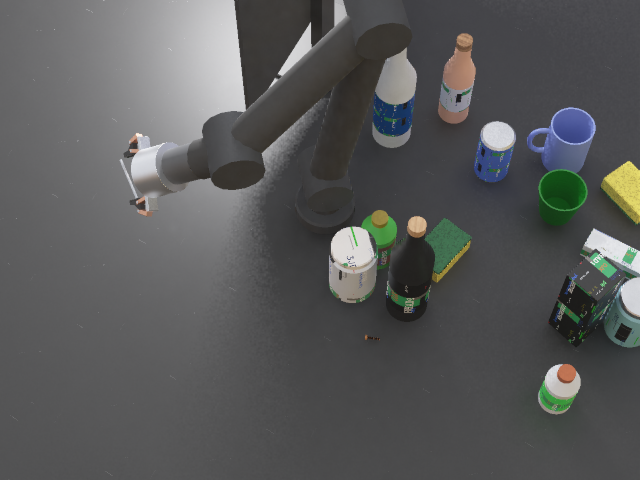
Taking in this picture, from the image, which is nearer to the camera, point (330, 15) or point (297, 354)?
point (297, 354)

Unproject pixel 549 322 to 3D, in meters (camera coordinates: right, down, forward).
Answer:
(0.416, 0.150, 2.169)

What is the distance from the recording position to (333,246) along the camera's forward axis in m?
2.08

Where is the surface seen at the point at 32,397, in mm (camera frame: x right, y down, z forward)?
(-508, 278, 2114)

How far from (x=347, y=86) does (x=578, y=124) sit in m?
0.60

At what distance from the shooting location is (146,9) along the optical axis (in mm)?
2518

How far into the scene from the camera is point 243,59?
210.8 centimetres

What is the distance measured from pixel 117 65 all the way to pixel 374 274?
73.1cm

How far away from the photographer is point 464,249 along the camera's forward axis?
222.5cm

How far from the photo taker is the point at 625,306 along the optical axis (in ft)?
6.72

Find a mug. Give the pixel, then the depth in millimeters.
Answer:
(570, 131), 2323 millimeters

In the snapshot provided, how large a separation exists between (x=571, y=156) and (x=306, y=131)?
51.7 centimetres

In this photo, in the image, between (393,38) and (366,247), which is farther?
(366,247)

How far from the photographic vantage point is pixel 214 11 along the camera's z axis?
2.51 m

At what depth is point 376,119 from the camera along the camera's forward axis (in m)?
2.30

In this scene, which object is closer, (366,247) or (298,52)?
(366,247)

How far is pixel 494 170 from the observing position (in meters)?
2.27

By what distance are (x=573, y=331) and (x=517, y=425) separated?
0.20 metres
